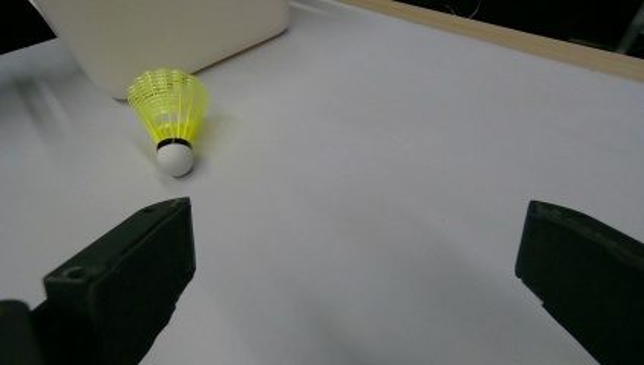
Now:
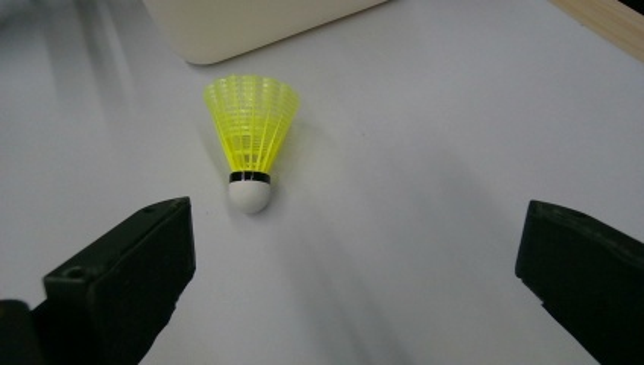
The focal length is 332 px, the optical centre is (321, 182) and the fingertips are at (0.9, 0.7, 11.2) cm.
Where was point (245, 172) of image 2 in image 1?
[167, 139]
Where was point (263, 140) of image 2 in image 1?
[179, 115]
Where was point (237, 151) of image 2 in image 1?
[159, 126]
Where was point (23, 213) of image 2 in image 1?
out of view
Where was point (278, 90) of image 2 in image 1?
[186, 79]
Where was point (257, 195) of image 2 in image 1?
[181, 156]
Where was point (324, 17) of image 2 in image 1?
[225, 50]
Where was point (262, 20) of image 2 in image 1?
[173, 54]
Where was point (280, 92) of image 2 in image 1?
[187, 80]
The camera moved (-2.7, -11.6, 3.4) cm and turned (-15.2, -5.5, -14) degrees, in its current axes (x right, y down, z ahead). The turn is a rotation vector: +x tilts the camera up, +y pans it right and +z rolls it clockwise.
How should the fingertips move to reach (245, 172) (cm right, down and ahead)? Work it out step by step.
In image 1: (167, 139)
Lens distortion: small
With the camera's turn undone = (167, 139) rotated by (15.2, 5.5, 14) degrees = (219, 13)
Parallax in y = 13 - 172 = -159 px
Pixels from centre = 13 - 182 = -169 px
Depth = (focal length * move down - pixels from centre * move ahead) / parallax = (332 * (-11.6) - (-169) * 3.4) / (-159) = (-3851.2 - (-574.6)) / (-159) = -3276.6 / (-159) = 20.6 cm
Right of the camera = (x - centre x) * depth / focal length = (245 - 321) * 20.6 / 332 = -4.7 cm
Down from the camera = (y - centre y) * depth / focal length = (172 - 182) * 20.6 / 332 = -0.6 cm
From the fingertips = (right, down, depth) - fingertips = (-4.7, -0.6, 20.6) - (0.9, 0.7, 11.2) = (-5.6, -1.3, 9.4) cm
Between the fingers? no
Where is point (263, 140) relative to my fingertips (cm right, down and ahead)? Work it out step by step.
In image 1: (179, 115)
Lens distortion: small
With the camera's turn undone = (179, 115) rotated by (15.2, 5.5, 14) degrees = (235, -12)
Parallax in y = -12 - 140 = -152 px
Pixels from centre = -12 - 182 = -194 px
Depth = (focal length * move down - pixels from centre * move ahead) / parallax = (332 * (-11.6) - (-194) * 3.4) / (-152) = (-3851.2 - (-659.6)) / (-152) = -3191.6 / (-152) = 21.0 cm
Right of the camera = (x - centre x) * depth / focal length = (263 - 321) * 21.0 / 332 = -3.7 cm
Down from the camera = (y - centre y) * depth / focal length = (140 - 182) * 21.0 / 332 = -2.7 cm
From the fingertips = (right, down, depth) - fingertips = (-3.7, -2.7, 21.0) - (0.9, 0.7, 11.2) = (-4.6, -3.4, 9.8) cm
Between the fingers? no
